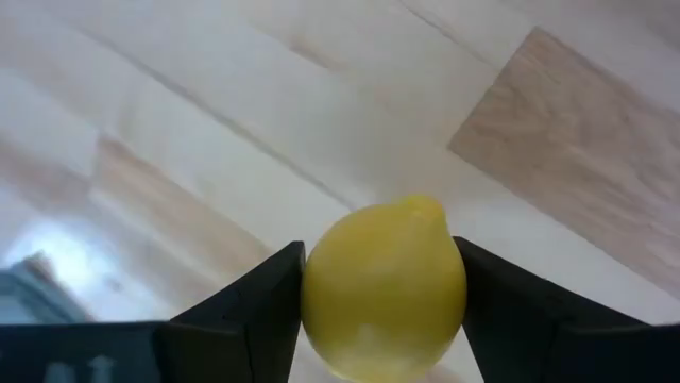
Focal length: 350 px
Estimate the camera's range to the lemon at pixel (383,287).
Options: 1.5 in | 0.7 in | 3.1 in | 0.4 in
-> 3.1 in
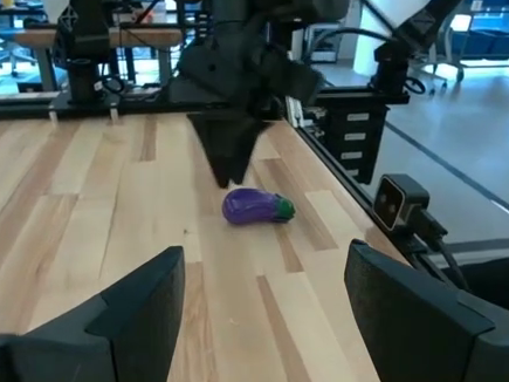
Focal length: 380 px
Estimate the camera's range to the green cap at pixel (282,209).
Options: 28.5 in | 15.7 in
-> 15.7 in
